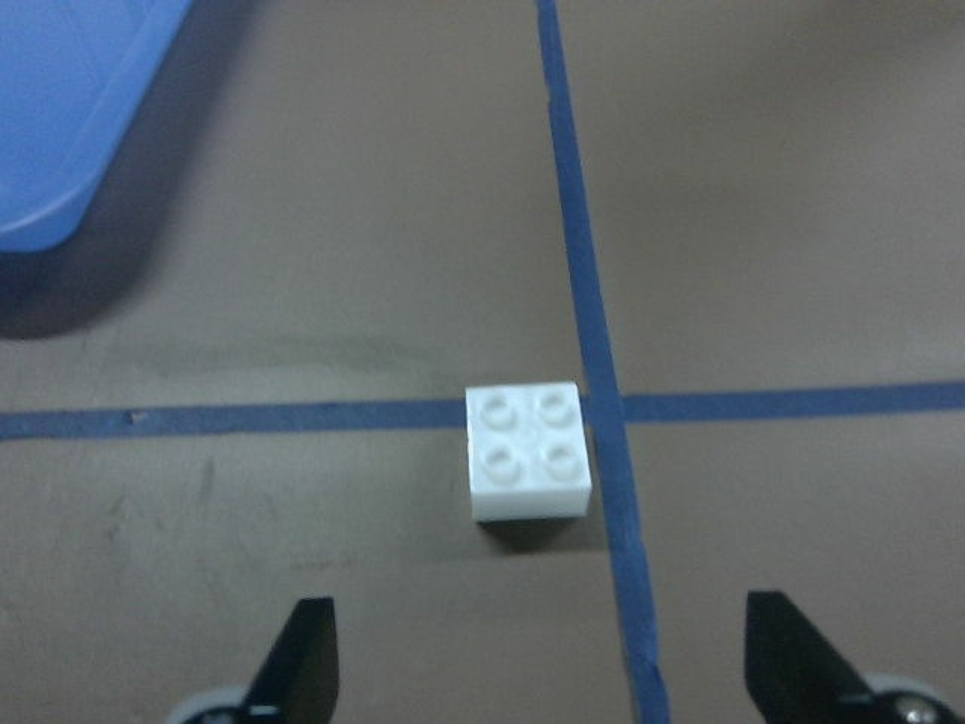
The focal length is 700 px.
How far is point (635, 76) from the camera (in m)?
0.312
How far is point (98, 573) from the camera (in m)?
0.191
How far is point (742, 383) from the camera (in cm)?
22.2
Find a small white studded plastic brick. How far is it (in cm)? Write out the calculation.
Location: (528, 444)
Edge pixels: (525, 385), (531, 518)
Apparent span = √((531 - 525)² + (518 - 385)²) = 133 px
Actual span ≈ 3.6 cm
Depth = focal length × actual span / apparent span = 700 × 3.6 / 133 = 18.9 cm
